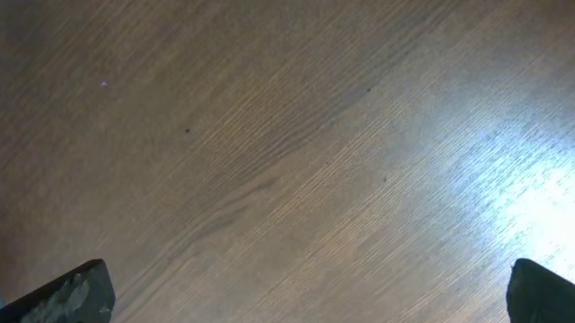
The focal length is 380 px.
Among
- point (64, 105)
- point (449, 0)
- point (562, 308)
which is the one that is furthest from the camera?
point (64, 105)

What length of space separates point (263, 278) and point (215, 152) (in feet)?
0.416

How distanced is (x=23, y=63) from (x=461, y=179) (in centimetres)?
38.6

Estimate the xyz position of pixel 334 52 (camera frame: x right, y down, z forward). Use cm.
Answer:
(4.0, -9.1, 31.3)

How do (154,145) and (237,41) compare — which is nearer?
(237,41)

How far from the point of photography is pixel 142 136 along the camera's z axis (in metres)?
0.335

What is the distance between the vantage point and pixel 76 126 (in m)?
0.334

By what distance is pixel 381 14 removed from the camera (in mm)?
304

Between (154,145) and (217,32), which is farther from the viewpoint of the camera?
(154,145)

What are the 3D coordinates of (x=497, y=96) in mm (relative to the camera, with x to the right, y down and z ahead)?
(182, -57, 317)

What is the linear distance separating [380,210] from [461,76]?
0.137 m

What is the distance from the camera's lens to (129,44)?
0.316 meters

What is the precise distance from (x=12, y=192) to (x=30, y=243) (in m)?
0.049

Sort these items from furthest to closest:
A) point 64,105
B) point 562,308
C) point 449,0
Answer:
point 64,105, point 449,0, point 562,308

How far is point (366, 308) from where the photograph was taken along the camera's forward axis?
1.213 ft

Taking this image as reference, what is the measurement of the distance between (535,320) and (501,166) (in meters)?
0.288

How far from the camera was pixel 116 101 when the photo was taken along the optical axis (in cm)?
32.8

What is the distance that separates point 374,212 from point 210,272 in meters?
0.161

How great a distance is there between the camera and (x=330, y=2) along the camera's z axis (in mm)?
303

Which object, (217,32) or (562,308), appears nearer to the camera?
(562,308)

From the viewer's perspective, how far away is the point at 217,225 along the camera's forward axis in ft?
1.158

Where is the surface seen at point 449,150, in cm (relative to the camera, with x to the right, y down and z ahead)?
(14.3, -1.0, 33.0)

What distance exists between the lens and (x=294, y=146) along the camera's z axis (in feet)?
1.093
